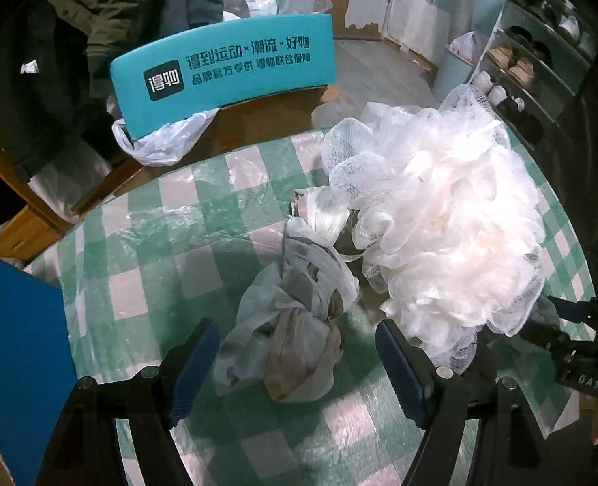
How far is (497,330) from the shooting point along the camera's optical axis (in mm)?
103

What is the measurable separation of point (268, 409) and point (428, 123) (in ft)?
0.642

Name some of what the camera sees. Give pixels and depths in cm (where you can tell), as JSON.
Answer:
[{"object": "white mesh pouf", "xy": [440, 209]}, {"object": "crumpled patterned cloth", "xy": [294, 327], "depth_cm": 11.7}, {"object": "checked tablecloth", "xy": [156, 246], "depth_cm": 16.4}]

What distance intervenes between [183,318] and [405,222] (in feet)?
0.480

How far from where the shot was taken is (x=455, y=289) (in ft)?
0.315

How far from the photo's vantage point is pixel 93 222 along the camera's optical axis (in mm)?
158

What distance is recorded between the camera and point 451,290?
9.7 cm

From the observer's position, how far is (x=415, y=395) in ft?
0.208

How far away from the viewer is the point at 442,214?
9.4 centimetres

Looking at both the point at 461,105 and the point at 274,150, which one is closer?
the point at 461,105

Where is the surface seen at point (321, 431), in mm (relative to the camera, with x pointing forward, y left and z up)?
(130, -16, -125)

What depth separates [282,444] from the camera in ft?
0.403

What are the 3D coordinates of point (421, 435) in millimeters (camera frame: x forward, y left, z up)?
(127, -94, -143)

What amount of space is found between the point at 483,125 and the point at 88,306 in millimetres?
290

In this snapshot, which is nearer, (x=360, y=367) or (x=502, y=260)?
(x=502, y=260)

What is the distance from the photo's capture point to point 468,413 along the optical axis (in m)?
0.053

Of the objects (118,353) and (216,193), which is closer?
(118,353)

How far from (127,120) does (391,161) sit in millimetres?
349
